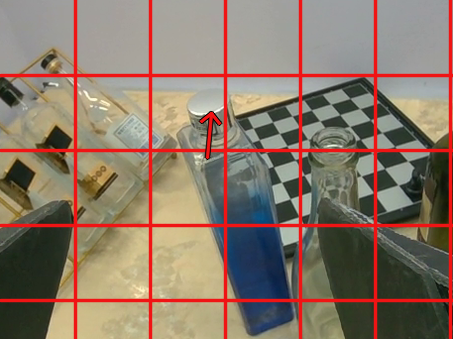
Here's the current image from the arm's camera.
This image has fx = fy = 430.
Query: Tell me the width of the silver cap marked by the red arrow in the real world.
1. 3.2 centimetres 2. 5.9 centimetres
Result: 1
